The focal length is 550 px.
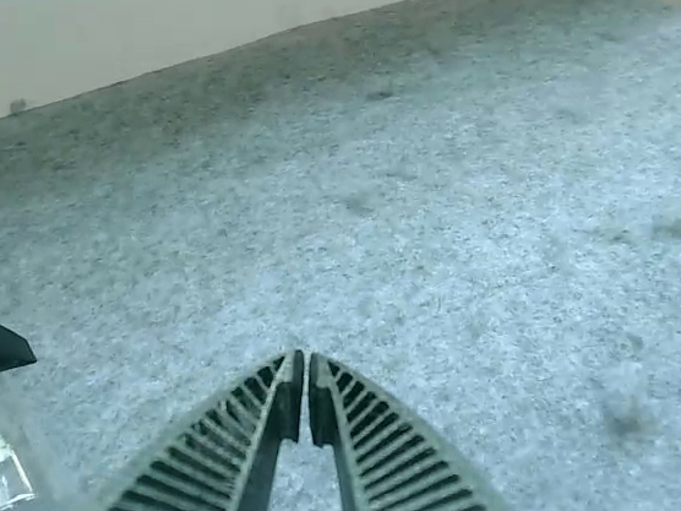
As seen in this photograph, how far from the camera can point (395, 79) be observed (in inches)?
14.81

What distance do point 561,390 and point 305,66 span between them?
0.287 m

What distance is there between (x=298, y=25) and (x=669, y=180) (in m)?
0.295

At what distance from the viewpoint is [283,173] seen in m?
0.313

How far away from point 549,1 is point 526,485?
0.395 metres

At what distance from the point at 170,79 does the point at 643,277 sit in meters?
0.328

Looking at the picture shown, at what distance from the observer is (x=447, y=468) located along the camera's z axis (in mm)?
90

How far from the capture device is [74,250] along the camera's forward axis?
0.282 metres

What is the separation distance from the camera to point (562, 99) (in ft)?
1.122

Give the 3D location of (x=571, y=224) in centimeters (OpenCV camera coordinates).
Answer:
(11.1, -1.5, 26.5)

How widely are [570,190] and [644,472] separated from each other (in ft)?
0.482

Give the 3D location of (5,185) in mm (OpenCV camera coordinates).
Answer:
(-196, -41, 326)

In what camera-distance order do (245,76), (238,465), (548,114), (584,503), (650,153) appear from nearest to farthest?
(238,465) < (584,503) < (650,153) < (548,114) < (245,76)

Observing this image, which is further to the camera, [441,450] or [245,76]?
[245,76]

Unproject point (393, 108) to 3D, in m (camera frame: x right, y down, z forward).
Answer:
(0.034, -0.093, 0.351)

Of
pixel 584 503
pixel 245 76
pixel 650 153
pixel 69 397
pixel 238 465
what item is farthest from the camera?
pixel 245 76

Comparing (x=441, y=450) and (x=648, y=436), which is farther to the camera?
(x=648, y=436)

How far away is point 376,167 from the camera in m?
0.310

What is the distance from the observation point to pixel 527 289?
0.784ft

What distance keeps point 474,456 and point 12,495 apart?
0.162 metres

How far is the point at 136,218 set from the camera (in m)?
0.295

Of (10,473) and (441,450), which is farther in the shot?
(10,473)

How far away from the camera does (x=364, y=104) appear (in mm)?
356
